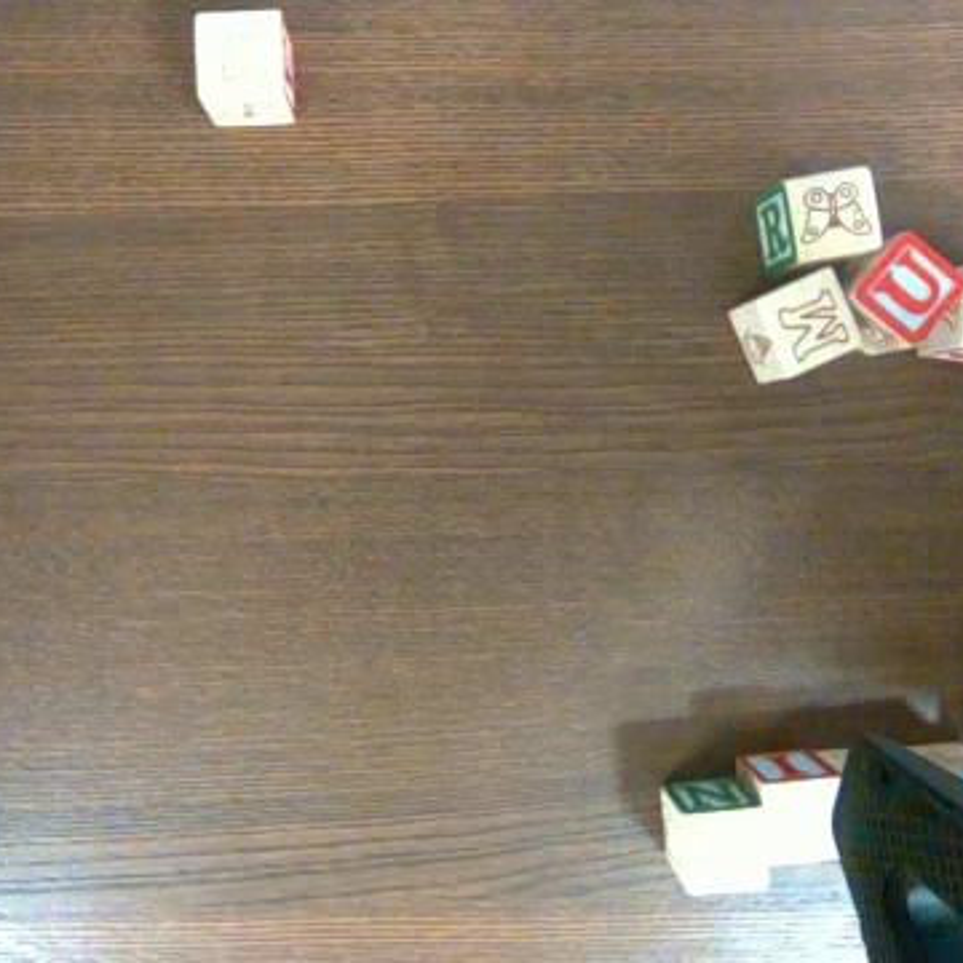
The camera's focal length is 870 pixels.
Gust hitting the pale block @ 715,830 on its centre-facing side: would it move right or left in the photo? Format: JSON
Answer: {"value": "right"}
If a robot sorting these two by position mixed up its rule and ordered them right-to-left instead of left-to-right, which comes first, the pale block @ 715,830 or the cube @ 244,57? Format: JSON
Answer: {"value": "the pale block"}
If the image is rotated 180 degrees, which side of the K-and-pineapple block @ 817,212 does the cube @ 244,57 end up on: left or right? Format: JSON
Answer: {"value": "right"}
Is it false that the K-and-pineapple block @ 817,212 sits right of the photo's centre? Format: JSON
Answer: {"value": "no"}
